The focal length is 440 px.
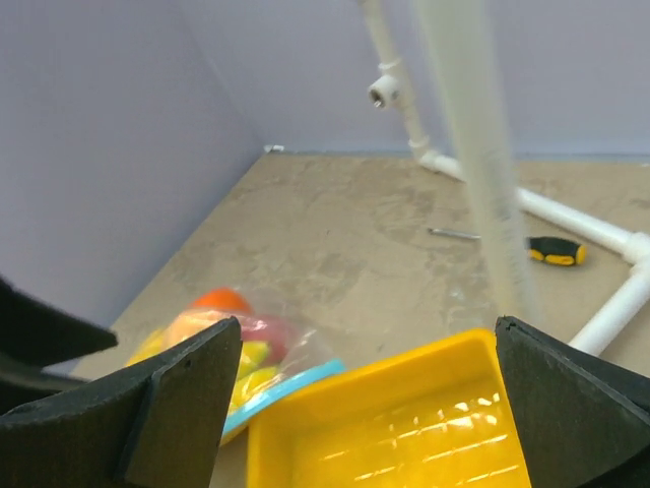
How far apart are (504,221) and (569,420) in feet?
0.468

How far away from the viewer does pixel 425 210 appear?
2.001 feet

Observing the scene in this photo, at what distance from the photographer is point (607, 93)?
50.4cm

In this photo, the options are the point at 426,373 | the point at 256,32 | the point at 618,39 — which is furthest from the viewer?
the point at 256,32

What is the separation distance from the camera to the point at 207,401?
11.9 centimetres

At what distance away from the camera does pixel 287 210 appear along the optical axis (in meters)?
0.756

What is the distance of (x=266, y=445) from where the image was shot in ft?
1.326

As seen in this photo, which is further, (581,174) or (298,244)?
(298,244)

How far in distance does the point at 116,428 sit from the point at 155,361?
27mm

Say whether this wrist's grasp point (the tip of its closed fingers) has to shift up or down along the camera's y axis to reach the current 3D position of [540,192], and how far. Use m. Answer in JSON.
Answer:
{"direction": "up", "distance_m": 0.094}

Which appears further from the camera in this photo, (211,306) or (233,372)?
(211,306)

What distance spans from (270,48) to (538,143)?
1.541ft

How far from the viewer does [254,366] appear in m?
0.421

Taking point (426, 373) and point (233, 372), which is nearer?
point (233, 372)

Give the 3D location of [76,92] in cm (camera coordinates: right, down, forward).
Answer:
(-36.6, -22.6, 69.9)

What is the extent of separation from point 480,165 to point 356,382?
0.283m

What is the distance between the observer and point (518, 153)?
0.638 metres

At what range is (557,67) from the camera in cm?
51.8

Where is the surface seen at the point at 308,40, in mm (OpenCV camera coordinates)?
(-25, -323, 708)

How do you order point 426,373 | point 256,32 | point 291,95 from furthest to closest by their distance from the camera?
1. point 291,95
2. point 256,32
3. point 426,373

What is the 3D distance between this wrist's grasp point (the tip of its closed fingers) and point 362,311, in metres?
0.397

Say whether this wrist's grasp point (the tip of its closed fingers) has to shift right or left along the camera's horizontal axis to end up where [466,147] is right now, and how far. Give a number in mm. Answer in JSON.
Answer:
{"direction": "right", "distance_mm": 48}

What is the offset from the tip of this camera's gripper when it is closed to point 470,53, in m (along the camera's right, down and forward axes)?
(0.042, -0.102, 0.018)

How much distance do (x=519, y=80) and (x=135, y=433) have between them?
611mm

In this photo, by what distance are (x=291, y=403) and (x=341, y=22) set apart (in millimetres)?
529

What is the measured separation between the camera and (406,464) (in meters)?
0.393

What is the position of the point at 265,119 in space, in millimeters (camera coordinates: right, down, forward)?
(-118, -253, 921)
